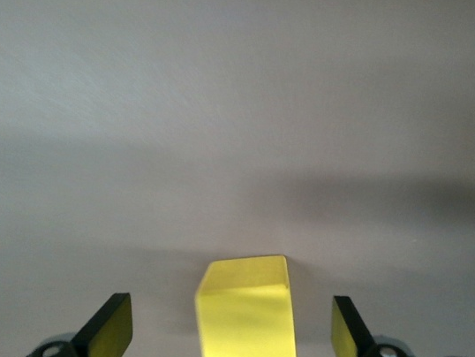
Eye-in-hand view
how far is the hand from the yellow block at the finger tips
~27 millimetres.
